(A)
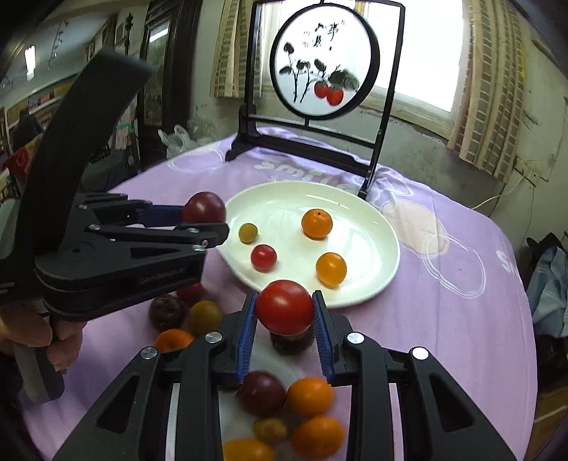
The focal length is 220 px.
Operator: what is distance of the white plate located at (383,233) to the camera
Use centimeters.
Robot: 31.0 cm.
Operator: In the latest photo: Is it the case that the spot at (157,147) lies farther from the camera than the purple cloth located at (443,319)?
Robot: Yes.
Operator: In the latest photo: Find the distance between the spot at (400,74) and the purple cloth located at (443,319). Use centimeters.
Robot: 107.1 cm.
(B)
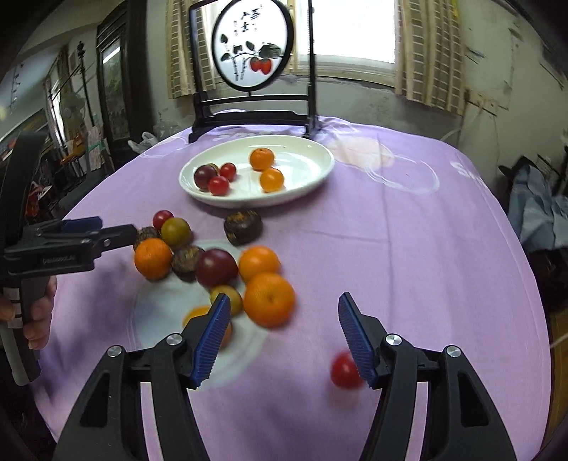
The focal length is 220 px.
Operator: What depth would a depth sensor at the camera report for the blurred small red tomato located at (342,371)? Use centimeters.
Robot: 12.9 cm.
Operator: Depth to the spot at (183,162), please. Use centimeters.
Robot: 42.6 cm.
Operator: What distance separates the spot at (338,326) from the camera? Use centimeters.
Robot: 17.5 cm.
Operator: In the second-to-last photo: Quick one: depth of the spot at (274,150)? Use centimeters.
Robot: 53.2 cm.
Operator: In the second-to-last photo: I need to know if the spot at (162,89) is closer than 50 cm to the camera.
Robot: No.
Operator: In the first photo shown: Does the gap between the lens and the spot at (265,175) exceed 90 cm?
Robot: No.
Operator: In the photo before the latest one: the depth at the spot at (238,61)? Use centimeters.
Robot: 84.9 cm.
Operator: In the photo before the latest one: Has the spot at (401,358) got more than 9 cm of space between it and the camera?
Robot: No.
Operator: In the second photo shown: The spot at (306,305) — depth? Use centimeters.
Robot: 19.2 cm.
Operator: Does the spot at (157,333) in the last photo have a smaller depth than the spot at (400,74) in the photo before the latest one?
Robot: Yes.
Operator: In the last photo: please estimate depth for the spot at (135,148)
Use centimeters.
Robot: 104.1 cm.
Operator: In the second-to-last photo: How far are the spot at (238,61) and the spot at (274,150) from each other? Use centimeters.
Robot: 81.2 cm.
